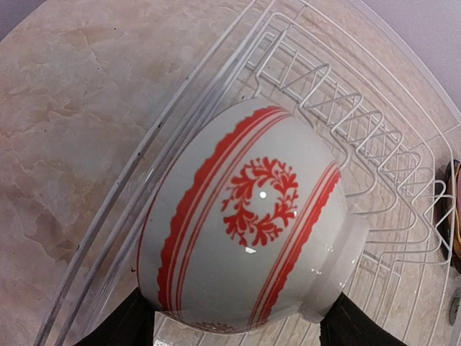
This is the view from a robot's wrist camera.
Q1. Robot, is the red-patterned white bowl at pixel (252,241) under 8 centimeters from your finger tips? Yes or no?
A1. Yes

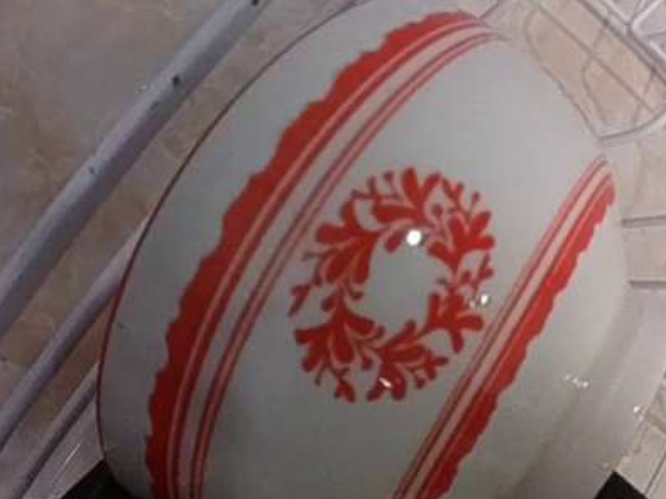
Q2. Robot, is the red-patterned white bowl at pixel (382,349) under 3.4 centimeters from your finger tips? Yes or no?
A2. No

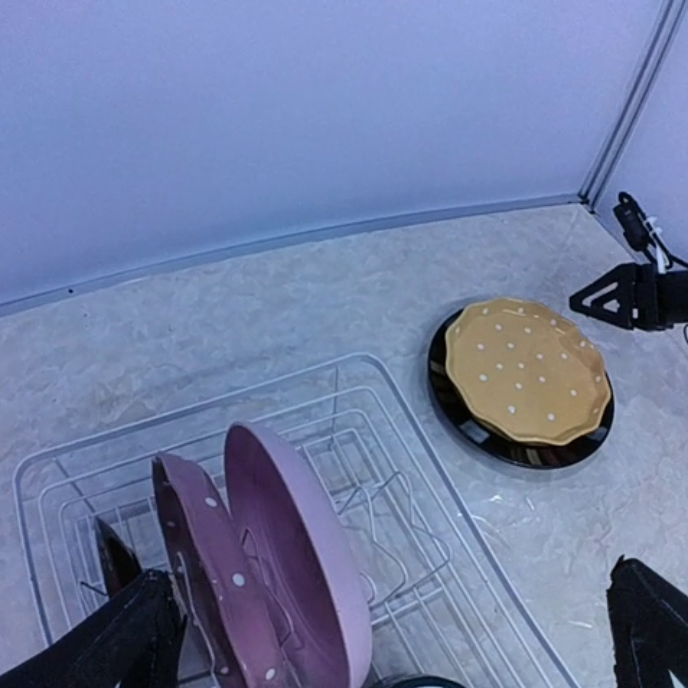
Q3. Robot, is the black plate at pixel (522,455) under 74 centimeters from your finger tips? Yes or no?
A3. Yes

